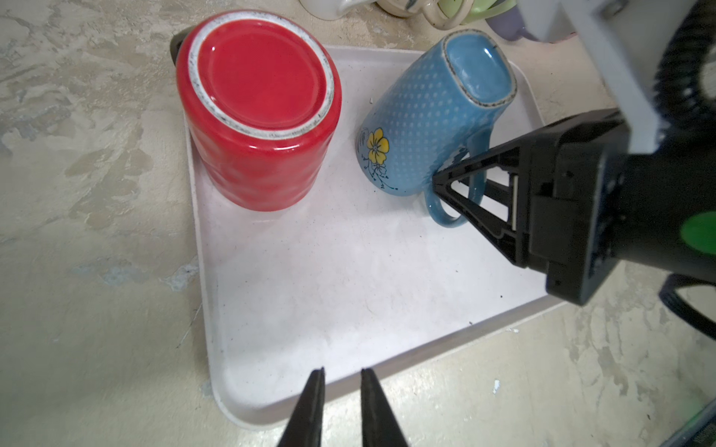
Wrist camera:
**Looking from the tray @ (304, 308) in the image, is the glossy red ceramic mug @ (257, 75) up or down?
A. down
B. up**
B

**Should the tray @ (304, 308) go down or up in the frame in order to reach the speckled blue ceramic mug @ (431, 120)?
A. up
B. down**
A

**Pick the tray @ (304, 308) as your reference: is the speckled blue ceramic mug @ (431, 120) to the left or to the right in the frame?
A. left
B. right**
B

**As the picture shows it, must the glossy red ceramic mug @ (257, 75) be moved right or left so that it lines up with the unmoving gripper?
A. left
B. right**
B

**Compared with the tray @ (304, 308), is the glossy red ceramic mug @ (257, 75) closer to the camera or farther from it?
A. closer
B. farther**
A

